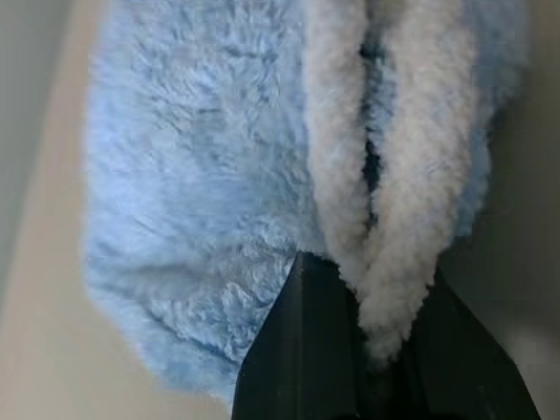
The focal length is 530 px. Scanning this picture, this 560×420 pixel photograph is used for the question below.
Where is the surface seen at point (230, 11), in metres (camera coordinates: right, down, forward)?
(-0.008, -0.032, 0.085)

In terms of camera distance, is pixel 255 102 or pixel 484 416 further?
pixel 255 102

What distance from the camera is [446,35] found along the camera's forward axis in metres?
0.064

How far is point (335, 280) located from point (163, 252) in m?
0.051

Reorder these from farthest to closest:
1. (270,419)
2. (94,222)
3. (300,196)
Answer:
(94,222)
(300,196)
(270,419)

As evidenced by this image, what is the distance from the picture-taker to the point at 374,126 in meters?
0.067

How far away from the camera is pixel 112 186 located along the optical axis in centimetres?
11.4

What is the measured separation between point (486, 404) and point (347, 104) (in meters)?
0.039

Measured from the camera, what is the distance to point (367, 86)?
67 mm

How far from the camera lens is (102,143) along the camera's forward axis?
0.113 m

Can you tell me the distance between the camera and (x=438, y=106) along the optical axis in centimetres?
6.3

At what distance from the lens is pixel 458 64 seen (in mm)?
64

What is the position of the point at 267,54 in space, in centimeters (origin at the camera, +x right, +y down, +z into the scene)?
(-0.2, -2.5, 8.3)

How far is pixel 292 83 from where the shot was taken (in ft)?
0.263

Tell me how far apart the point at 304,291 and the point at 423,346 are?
16 mm

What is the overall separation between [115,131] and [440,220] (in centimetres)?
7.2

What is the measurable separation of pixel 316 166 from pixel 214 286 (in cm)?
3.9

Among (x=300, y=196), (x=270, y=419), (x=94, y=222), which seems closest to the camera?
(x=270, y=419)

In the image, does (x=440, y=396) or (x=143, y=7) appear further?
(x=143, y=7)

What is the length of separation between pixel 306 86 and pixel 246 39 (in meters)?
0.020

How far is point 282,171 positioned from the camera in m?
0.085

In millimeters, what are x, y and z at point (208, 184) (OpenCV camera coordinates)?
(-13, -5, 96)
